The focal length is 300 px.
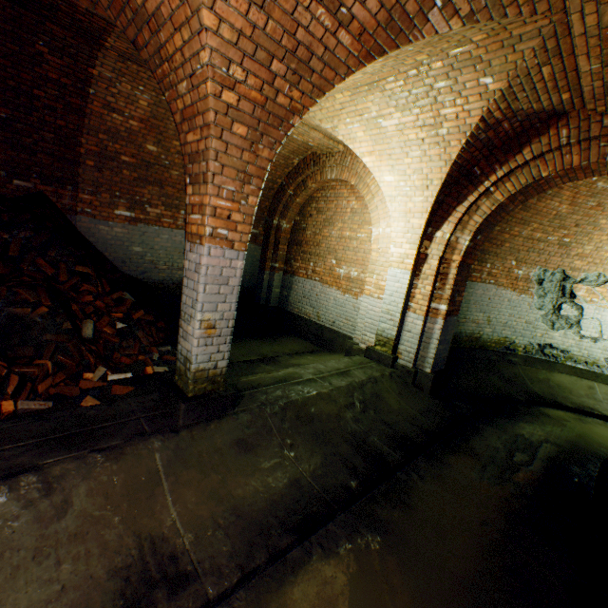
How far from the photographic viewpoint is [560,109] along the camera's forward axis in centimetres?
403

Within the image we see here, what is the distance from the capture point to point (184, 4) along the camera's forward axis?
2.15m

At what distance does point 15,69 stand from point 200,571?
6.98m

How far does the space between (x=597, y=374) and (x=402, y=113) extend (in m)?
7.88

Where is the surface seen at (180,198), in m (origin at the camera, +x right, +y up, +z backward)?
(-2.94, 2.53, -7.27)

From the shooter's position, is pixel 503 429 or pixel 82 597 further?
pixel 503 429

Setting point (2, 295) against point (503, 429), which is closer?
point (2, 295)

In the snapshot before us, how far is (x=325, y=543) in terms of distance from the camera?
8.51ft

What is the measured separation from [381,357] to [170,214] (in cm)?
583

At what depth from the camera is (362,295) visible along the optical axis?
709cm

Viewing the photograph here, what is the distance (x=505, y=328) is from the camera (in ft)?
25.7

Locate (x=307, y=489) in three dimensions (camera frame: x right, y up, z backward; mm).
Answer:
(32, -1809, -2961)

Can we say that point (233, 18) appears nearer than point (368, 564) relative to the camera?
Yes

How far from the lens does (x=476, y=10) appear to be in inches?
104

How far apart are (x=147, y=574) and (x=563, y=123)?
6.59 metres

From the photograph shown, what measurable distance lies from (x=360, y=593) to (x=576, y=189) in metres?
7.79

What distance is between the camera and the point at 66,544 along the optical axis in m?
2.02

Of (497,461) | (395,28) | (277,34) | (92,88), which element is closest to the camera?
(277,34)

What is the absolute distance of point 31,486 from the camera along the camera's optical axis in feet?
7.11

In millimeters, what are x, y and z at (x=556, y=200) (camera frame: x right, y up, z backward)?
(5325, 2176, -6418)

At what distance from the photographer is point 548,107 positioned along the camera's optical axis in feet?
13.1

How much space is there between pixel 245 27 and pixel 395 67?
2.43 metres

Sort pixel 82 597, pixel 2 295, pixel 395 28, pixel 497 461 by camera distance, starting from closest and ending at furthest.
1. pixel 82 597
2. pixel 395 28
3. pixel 2 295
4. pixel 497 461
